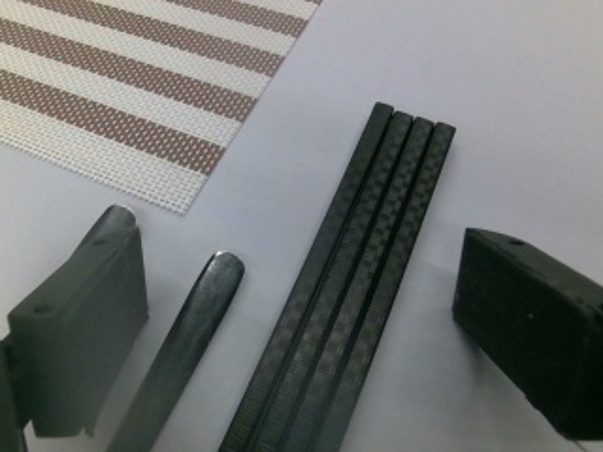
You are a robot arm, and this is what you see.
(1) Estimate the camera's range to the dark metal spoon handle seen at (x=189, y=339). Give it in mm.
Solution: approximately 94 mm
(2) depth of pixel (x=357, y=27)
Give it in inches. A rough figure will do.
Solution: approximately 6 in
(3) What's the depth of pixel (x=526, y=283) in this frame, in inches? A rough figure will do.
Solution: approximately 3 in
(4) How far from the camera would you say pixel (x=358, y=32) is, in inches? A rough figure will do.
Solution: approximately 6 in
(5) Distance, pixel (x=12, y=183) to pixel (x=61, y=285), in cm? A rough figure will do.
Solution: approximately 7 cm
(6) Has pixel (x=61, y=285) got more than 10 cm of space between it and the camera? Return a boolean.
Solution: false
